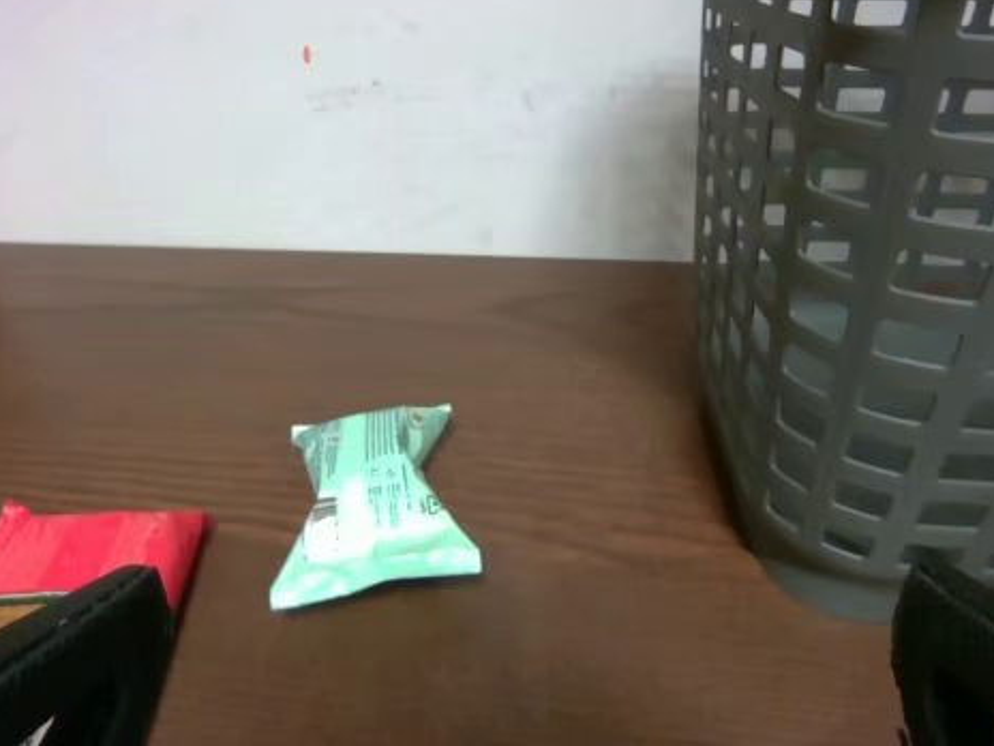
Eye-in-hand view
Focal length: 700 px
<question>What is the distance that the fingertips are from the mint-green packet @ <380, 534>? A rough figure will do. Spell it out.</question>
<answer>Twenty-one centimetres.</answer>
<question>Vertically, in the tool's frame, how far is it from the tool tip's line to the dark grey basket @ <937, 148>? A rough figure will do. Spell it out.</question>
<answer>Four centimetres up.</answer>
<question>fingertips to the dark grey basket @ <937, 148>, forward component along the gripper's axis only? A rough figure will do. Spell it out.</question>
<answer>Eleven centimetres.</answer>
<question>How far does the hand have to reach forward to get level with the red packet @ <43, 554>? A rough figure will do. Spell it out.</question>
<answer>Sixteen centimetres.</answer>
